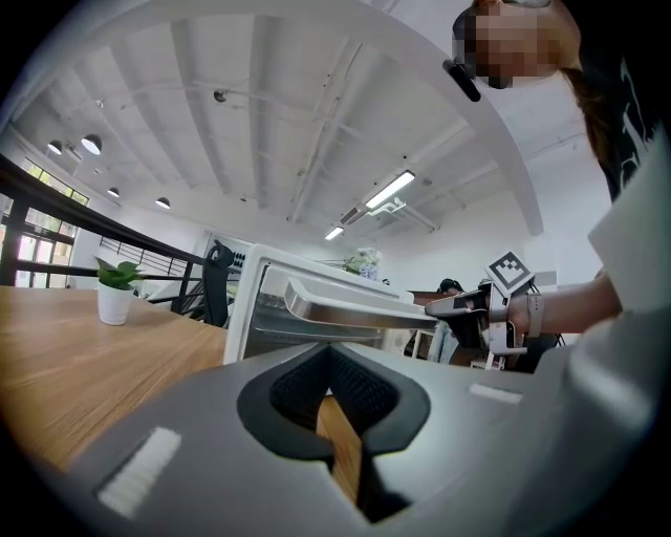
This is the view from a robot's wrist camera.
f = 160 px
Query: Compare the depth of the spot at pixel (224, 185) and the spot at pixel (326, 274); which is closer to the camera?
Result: spot at pixel (326, 274)
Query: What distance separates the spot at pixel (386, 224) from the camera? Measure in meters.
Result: 4.32
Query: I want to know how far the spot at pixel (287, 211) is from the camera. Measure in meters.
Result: 5.58
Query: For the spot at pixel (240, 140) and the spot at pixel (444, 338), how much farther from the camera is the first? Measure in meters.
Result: 1.06
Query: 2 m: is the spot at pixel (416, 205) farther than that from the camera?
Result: yes
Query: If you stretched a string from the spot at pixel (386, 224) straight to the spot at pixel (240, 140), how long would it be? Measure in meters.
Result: 4.33
